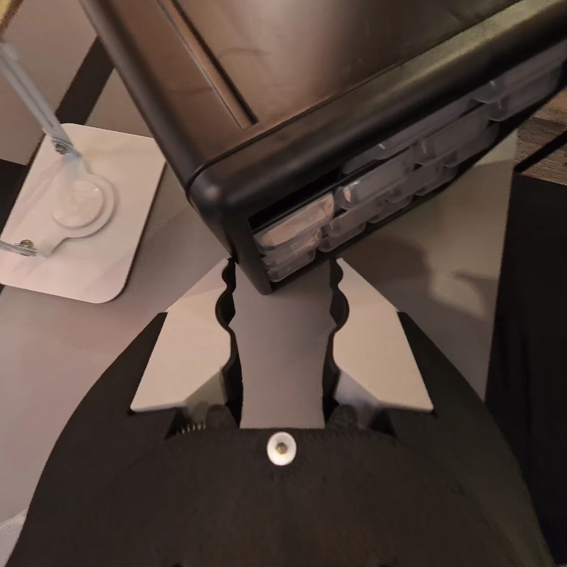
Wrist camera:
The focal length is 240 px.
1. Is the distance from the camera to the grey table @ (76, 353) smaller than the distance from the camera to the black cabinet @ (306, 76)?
no
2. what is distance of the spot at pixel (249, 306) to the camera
about 0.282 meters
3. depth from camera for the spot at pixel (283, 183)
about 0.083 meters
